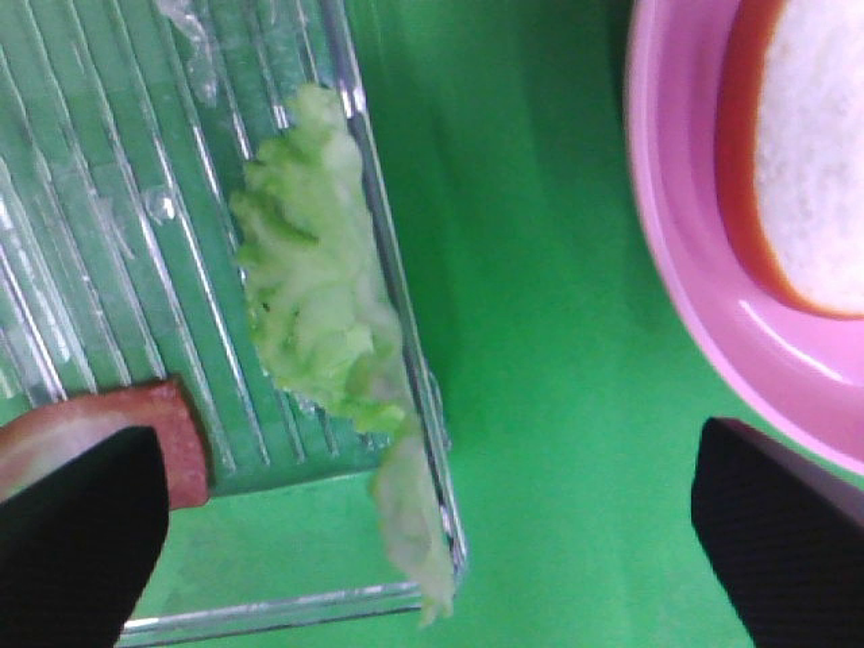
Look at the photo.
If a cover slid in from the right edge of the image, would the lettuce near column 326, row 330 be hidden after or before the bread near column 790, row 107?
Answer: after
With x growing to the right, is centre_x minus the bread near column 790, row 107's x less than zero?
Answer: yes
